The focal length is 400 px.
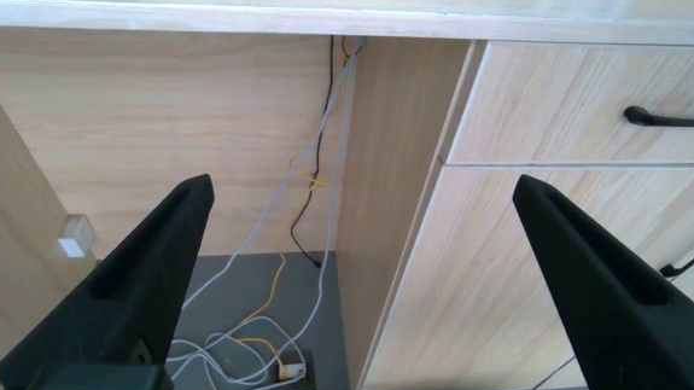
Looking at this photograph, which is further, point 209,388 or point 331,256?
point 331,256

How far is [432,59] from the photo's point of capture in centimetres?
41.5

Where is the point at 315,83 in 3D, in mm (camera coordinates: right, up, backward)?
(-67, 229, -835)

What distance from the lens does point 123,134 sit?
0.882 meters

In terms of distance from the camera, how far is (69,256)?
0.990 meters

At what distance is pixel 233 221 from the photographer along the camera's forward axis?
1122 mm

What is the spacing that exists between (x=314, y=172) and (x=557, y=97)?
0.694m

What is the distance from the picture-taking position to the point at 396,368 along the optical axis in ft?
2.545

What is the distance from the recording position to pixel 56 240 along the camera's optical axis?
943 millimetres

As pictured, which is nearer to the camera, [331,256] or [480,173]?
[480,173]

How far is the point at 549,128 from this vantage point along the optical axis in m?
0.405

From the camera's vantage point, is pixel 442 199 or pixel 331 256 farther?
pixel 331 256

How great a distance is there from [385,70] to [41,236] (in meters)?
0.864

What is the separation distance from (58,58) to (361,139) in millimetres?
597

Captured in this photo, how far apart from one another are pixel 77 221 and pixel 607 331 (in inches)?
46.53

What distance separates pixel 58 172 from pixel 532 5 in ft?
3.438

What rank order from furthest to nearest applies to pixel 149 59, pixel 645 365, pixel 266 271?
pixel 266 271 > pixel 149 59 > pixel 645 365

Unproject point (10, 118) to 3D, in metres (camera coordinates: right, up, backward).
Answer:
(-0.707, 0.160, -0.817)

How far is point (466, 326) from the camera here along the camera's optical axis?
2.227 ft

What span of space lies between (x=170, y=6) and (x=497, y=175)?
13.64 inches

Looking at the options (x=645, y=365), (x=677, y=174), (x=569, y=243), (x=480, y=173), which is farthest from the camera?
(x=677, y=174)

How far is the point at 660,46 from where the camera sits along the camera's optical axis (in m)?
0.348

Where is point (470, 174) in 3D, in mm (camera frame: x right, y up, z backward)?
(131, 21, -432)
